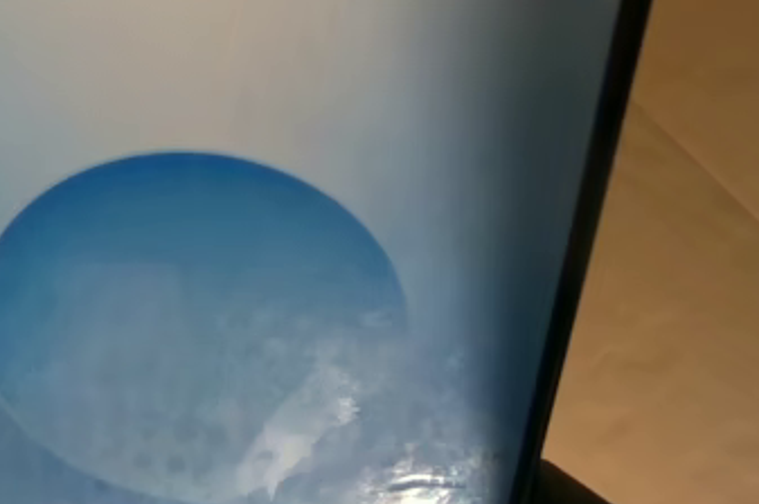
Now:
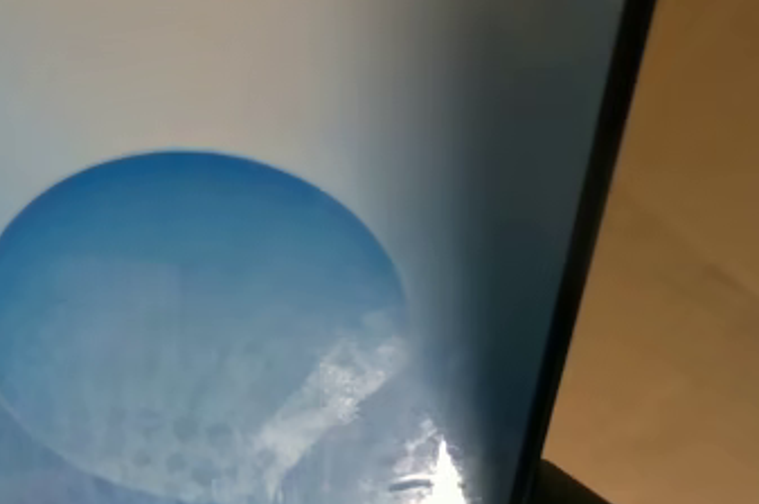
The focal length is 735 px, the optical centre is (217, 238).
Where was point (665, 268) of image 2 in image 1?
[675, 192]
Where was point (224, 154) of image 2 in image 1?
moved
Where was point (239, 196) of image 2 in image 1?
moved
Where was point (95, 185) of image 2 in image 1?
moved
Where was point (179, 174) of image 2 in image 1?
moved
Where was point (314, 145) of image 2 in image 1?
moved
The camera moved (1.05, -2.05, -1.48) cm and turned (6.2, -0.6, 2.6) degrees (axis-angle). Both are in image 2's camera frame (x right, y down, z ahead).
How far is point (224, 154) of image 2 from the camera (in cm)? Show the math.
In image 1: it moved, so can't triangulate
Estimated depth ≈ 6.6 cm
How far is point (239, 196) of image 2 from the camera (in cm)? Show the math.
In image 1: it moved, so can't triangulate
Estimated depth ≈ 6.8 cm
